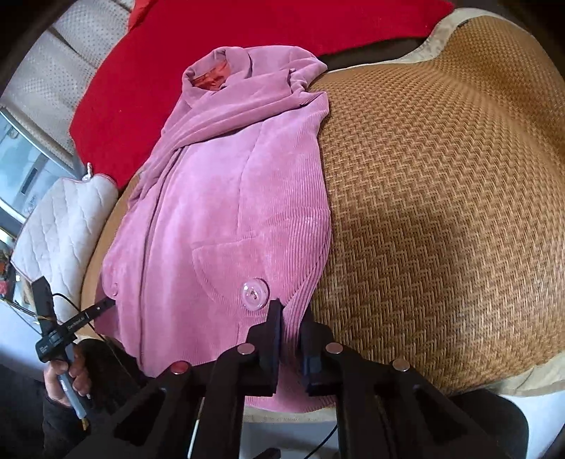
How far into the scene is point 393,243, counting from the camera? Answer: 12.2 cm
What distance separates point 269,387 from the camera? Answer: 6.7 cm
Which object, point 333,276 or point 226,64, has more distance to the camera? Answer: point 226,64
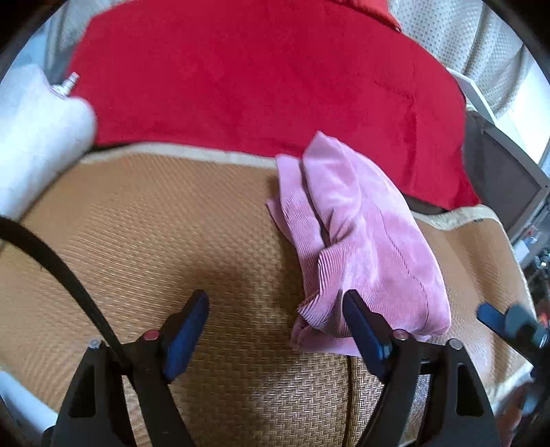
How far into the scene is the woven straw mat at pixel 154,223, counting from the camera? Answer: 27.4 cm
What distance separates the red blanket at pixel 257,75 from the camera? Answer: 33.0 cm
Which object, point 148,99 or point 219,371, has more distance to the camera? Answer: point 148,99
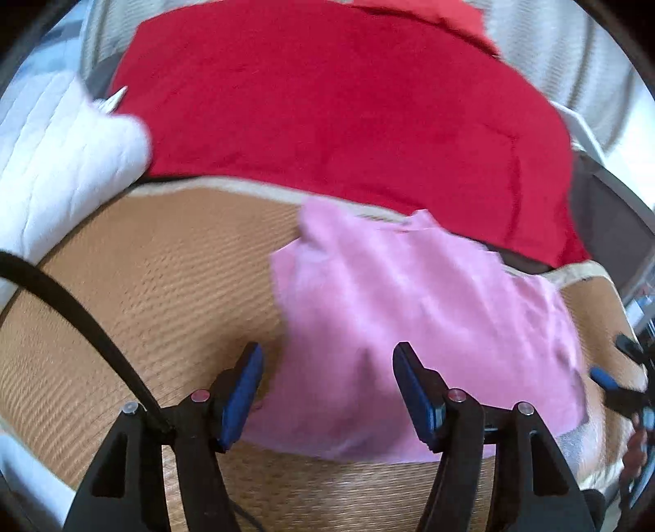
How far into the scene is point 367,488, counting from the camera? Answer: 11.4 cm
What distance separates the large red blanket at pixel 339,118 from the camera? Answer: 34.9 cm
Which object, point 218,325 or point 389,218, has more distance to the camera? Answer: point 389,218
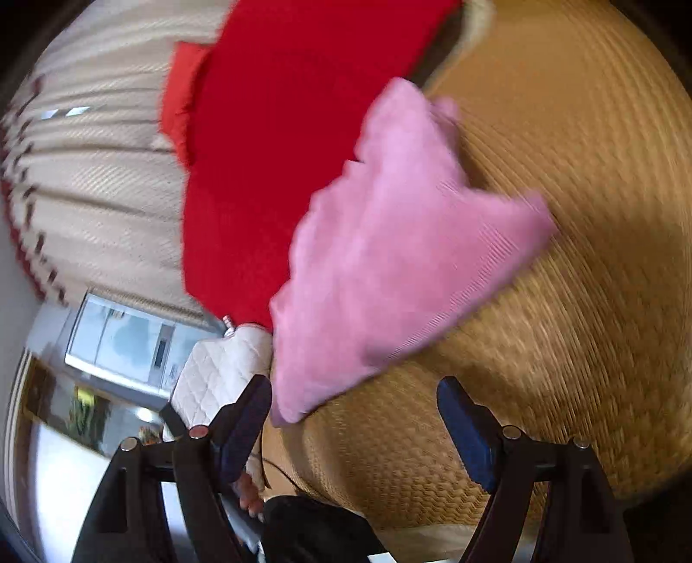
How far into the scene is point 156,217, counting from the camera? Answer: 91.2 cm
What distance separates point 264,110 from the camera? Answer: 48.0 cm
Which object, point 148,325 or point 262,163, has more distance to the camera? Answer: point 148,325
